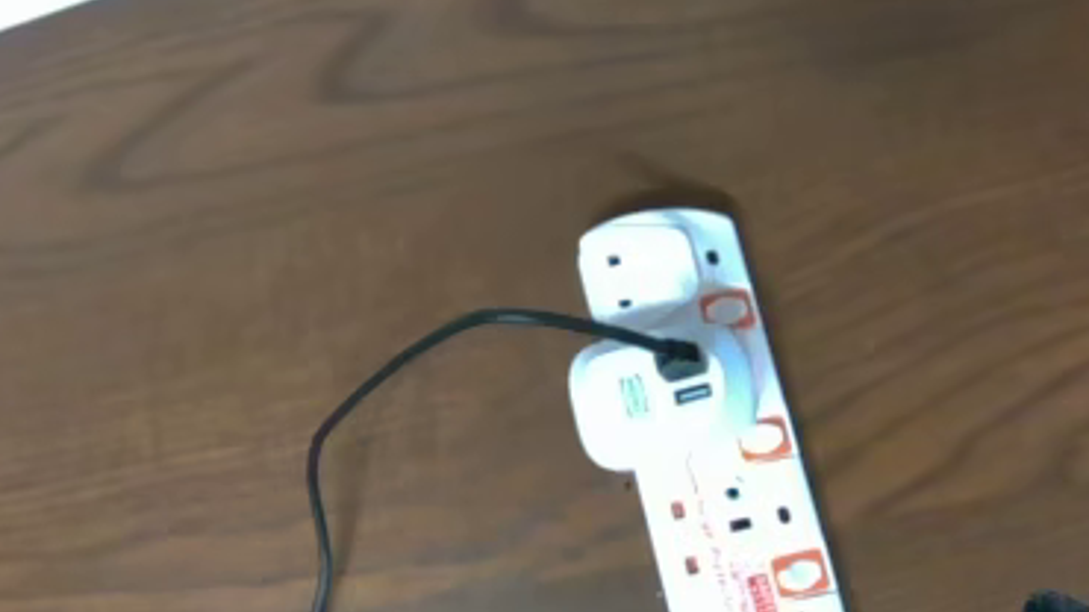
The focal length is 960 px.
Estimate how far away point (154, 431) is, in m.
0.474
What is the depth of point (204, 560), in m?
0.456
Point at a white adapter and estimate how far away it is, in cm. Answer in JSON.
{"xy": [684, 425], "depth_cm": 35.9}
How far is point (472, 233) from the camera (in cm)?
45.5
